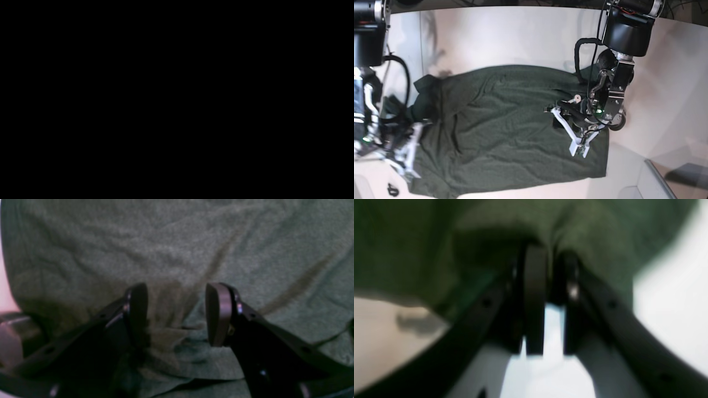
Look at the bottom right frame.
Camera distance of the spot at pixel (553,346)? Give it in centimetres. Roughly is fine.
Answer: 26 centimetres
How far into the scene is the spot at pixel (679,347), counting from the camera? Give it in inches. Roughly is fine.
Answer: 11 inches
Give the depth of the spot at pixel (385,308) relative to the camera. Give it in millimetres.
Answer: 241 millimetres
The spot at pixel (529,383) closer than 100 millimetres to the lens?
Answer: no
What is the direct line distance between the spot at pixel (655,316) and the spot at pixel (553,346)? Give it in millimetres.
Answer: 105 millimetres
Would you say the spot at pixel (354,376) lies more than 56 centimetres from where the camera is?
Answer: no
